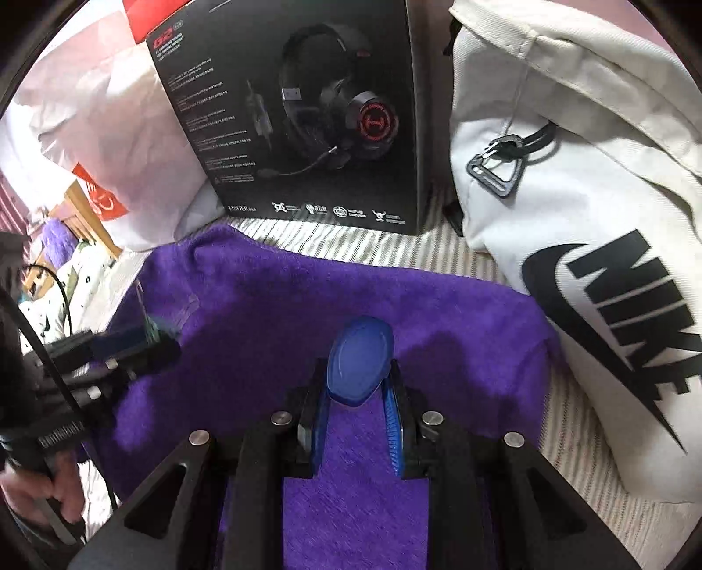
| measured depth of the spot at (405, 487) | 0.114 metres. |
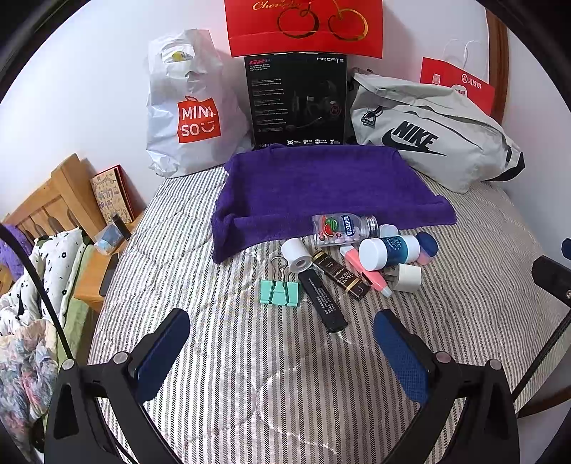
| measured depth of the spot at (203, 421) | 0.150 metres. |
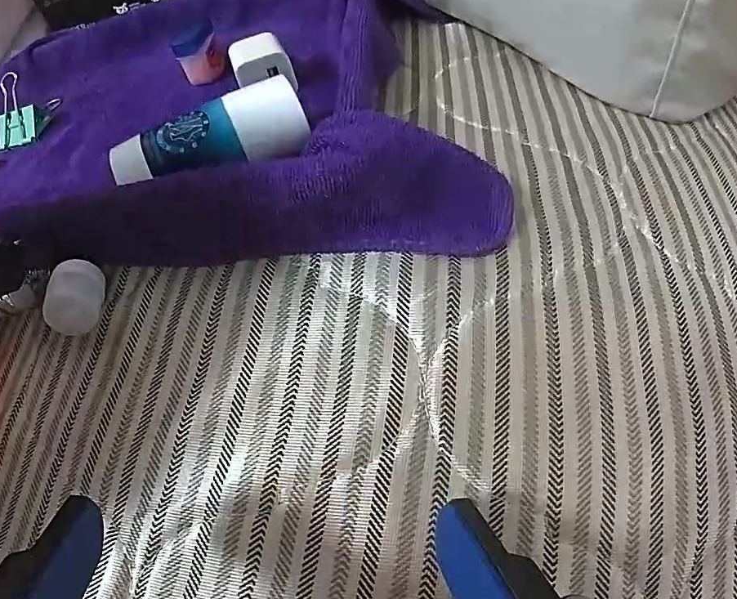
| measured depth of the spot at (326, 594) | 0.112 metres. |
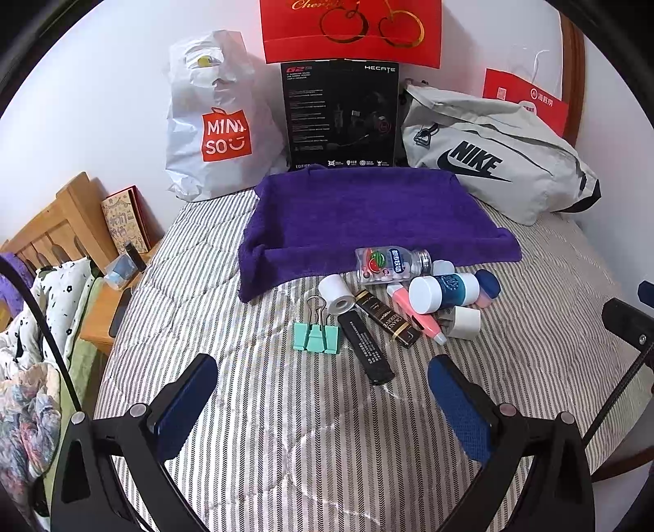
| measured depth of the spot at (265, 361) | 0.224 metres. |
